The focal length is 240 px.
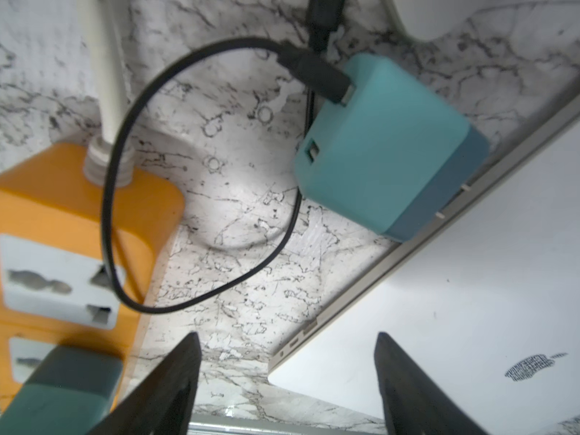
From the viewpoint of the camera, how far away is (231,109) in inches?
3.37

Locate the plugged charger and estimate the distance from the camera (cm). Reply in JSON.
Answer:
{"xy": [59, 387], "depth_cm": 8.3}

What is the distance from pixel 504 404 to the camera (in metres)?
0.199

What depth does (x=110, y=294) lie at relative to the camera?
0.082 meters

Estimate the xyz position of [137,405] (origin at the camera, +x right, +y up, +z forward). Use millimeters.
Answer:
(-39, -45, 63)

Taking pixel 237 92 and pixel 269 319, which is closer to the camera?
pixel 237 92

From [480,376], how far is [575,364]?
70 mm

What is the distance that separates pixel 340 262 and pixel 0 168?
0.145 m

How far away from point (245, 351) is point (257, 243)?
86 millimetres

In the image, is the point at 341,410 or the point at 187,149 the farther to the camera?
the point at 341,410

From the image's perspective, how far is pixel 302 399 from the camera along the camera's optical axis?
208mm

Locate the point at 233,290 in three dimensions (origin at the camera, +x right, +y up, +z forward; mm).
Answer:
(-31, -37, 133)

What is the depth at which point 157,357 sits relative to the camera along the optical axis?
159 millimetres

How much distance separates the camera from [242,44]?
0.067m

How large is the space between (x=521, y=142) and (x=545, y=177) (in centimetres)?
1.6

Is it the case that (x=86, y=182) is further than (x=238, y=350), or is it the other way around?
(x=238, y=350)

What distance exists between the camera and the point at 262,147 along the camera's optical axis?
9.3 centimetres

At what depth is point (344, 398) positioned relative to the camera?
175mm
